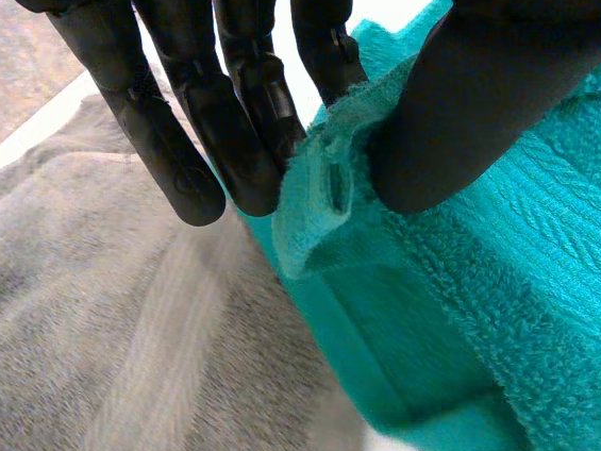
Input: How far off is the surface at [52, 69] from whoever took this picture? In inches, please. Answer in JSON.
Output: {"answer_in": 19.8}
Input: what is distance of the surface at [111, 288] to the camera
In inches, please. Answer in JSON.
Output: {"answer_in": 7.9}
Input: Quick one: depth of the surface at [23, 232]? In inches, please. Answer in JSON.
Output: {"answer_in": 9.7}
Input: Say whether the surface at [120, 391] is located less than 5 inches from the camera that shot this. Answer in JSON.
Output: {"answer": false}
